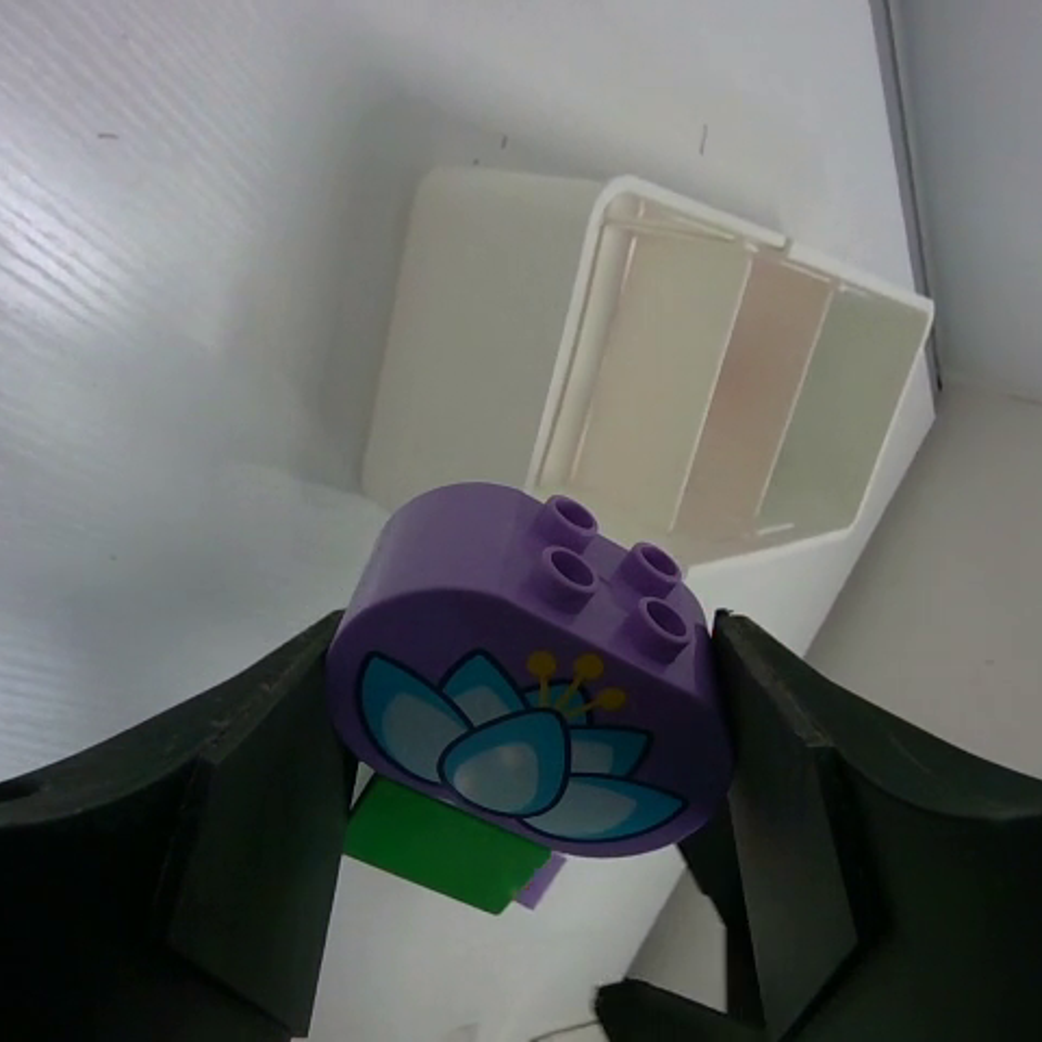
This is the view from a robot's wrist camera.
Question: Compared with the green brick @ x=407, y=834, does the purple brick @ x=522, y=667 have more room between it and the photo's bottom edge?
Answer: yes

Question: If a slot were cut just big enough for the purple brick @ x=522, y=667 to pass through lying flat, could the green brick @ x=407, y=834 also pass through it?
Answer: yes

